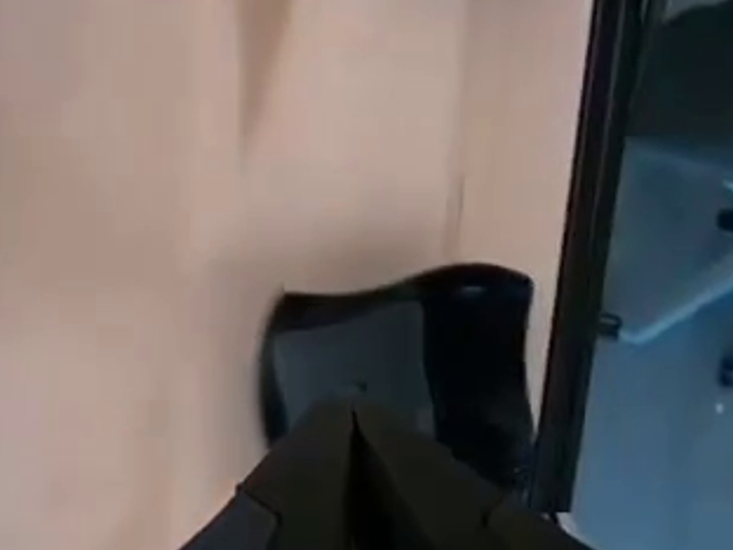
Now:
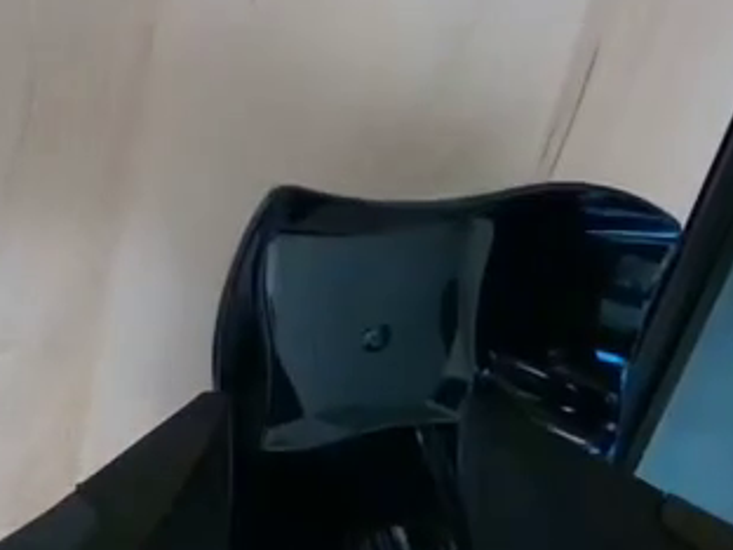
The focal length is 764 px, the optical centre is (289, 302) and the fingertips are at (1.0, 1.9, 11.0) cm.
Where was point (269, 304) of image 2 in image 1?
[281, 389]
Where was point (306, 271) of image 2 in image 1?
[305, 357]
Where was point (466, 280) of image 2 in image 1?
[412, 352]
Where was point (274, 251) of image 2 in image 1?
[278, 347]
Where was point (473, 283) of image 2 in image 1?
[417, 353]
